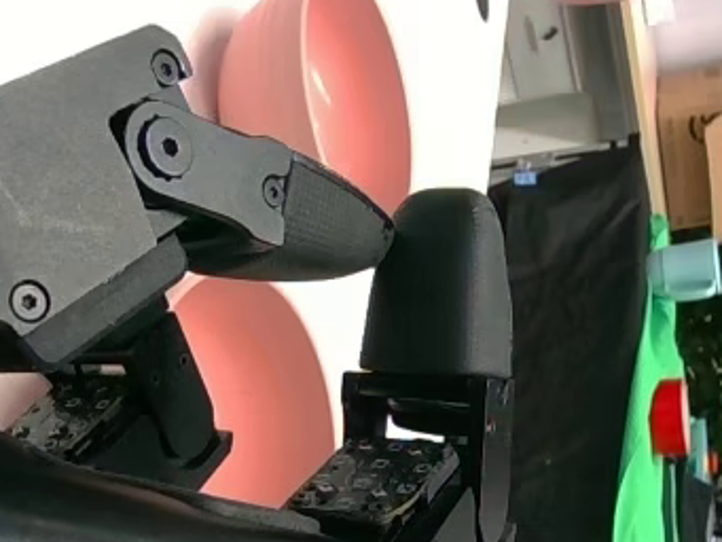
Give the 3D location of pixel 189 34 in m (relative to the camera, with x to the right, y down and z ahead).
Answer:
(-0.070, -0.096, 0.358)

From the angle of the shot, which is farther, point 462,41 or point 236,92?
point 462,41

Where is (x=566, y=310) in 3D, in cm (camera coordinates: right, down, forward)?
(25.7, 5.0, 104.1)

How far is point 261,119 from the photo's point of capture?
1.155 ft

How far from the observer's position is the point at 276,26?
0.348 meters

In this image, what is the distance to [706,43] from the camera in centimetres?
214.6

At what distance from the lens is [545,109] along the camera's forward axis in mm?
2033

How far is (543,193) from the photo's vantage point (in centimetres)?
115.3

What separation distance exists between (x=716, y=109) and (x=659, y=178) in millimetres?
206

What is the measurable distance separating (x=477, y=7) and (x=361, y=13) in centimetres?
42.0

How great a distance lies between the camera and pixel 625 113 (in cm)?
201.9

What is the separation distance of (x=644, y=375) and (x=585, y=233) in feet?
0.772

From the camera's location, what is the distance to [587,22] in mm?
1910

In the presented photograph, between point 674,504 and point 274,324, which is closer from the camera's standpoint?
point 274,324

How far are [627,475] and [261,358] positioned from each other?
0.653 m

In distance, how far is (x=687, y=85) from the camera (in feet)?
6.947

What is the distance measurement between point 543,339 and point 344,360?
0.614m

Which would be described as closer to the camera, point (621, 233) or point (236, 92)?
point (236, 92)

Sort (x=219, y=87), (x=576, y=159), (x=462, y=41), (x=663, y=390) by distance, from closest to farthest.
(x=219, y=87) → (x=462, y=41) → (x=663, y=390) → (x=576, y=159)

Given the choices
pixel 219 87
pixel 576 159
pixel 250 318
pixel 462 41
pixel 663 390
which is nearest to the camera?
pixel 250 318

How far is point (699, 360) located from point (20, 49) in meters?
3.613

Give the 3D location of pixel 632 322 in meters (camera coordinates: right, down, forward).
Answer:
(0.326, 0.063, 0.995)

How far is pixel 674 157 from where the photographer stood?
2093mm
